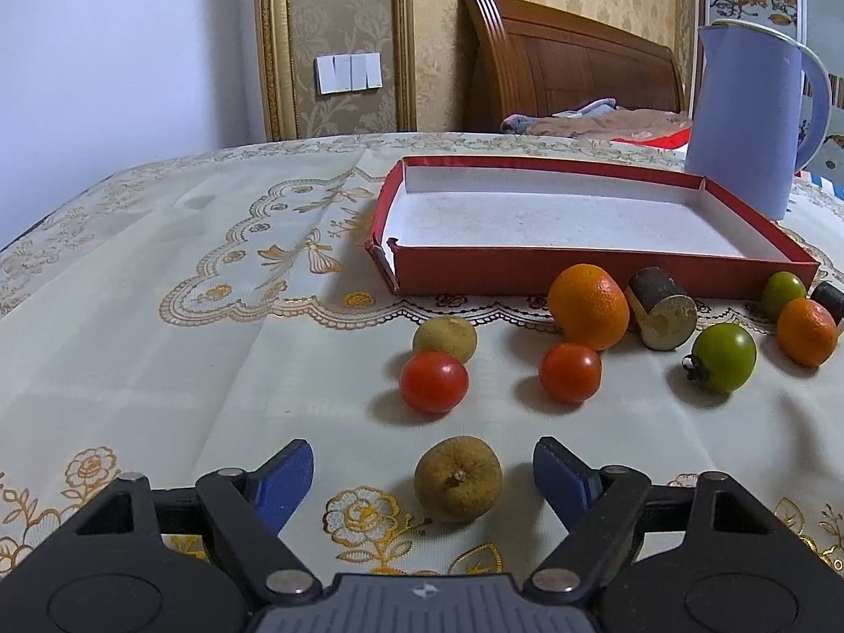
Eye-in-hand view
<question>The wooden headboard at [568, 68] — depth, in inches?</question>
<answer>53.4</answer>
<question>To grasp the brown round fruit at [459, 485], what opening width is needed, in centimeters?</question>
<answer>2.9</answer>
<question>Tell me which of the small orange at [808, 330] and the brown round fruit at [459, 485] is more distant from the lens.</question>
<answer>small orange</answer>
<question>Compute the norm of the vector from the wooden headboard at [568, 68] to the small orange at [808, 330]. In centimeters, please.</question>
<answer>153.2</answer>
